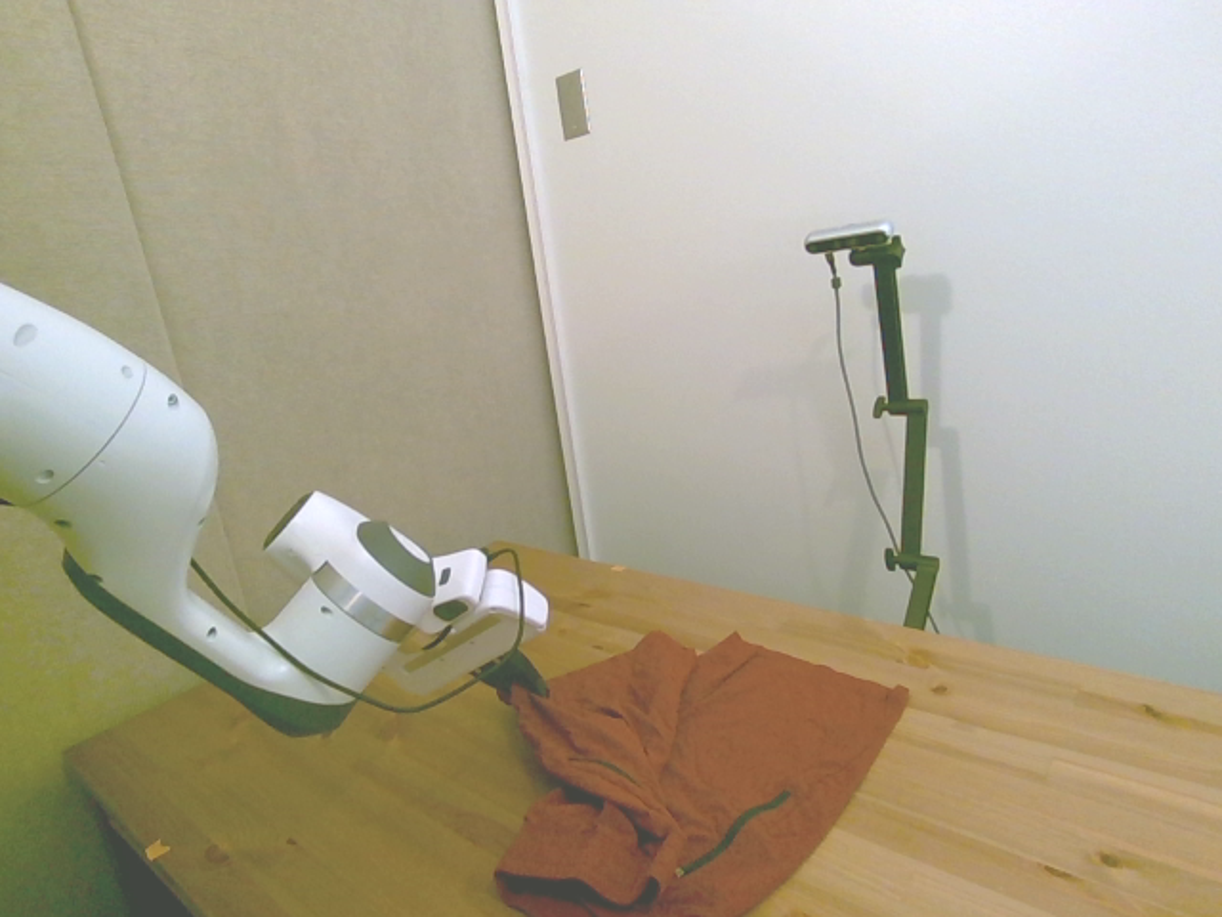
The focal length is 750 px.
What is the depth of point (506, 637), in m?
0.760
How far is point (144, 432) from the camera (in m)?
0.447
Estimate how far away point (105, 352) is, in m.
0.442
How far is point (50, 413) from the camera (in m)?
0.410
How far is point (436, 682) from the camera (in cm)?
81.1
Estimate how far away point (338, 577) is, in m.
0.605
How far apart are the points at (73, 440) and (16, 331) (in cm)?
6.3
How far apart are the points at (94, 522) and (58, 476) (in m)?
0.039
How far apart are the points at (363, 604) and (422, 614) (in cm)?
5.3
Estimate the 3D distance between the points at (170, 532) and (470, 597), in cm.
28.2
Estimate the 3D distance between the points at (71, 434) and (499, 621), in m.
0.417
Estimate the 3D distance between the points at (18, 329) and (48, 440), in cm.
6.1
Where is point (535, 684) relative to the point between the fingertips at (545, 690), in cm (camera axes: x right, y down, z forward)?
-0.8, -1.4, -2.6
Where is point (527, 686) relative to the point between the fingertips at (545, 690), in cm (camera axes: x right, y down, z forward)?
-1.7, -1.1, -2.4
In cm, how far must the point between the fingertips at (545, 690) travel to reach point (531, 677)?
3.9
